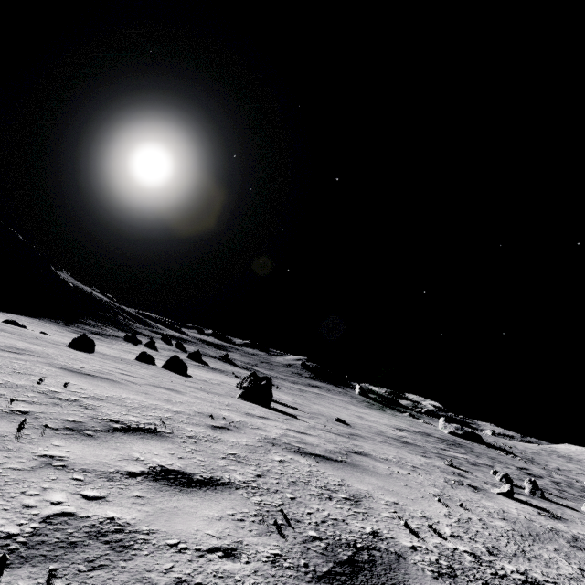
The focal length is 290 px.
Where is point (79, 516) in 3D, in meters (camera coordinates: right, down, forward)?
(-0.90, 0.95, 1.24)

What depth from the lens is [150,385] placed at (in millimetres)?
6082

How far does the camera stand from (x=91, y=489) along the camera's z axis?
1479 millimetres

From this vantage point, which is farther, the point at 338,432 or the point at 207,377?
the point at 207,377

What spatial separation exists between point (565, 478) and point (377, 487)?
37472mm

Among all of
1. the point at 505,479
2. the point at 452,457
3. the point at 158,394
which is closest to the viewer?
the point at 158,394

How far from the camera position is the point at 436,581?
5.10 ft

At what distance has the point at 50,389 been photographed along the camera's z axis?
324cm

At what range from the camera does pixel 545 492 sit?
945 cm

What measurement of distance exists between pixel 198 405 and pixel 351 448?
2985mm

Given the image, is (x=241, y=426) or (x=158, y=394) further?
(x=158, y=394)

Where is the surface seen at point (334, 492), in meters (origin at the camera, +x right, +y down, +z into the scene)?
(0.36, 1.75, 2.56)

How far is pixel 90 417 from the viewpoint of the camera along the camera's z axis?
8.78 feet

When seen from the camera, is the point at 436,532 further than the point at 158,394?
No

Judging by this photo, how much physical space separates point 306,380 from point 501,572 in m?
80.0

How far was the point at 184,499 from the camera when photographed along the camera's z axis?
1.65 m

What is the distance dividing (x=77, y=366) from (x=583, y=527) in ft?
28.8

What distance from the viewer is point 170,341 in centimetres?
5066

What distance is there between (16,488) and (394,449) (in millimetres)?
8738

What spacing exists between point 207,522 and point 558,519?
19.1 ft

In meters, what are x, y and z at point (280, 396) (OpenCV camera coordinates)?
(-0.90, 7.54, 21.27)

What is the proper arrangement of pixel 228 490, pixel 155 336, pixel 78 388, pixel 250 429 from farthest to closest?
pixel 155 336 > pixel 250 429 > pixel 78 388 > pixel 228 490

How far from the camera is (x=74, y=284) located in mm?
56562
